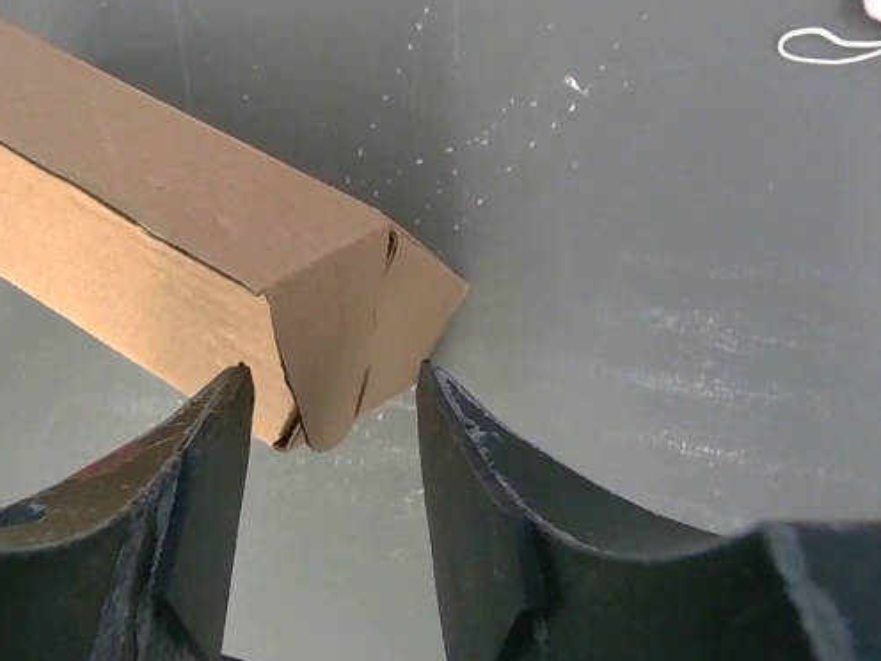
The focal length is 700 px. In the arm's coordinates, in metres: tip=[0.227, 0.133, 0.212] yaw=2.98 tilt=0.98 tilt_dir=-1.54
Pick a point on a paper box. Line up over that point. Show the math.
Paper box: at (132, 260)
Spot straight below the gripper: (348, 377)
Offset right in the picture: about -0.048 m
Offset up in the picture: about 0.027 m
Picture right, in the arm's axes = (cos(yaw), sin(yaw)) = (cos(2.98), sin(2.98)) = (-0.987, 0.161)
Picture up, in the arm's axes = (-sin(yaw), cos(yaw)) = (-0.161, -0.987)
Move = offset right * picture right + offset up * picture up = -0.048 * (-0.987, 0.161) + 0.027 * (-0.161, -0.987) = (0.043, -0.034) m
Goal = tip + move = (0.227, 0.133) + (0.043, -0.034) = (0.270, 0.099) m
Length of the move = sqrt(0.043^2 + (-0.034)^2) = 0.055 m
Already lined up (within 0.02 m)? 0.055 >= 0.02, so no
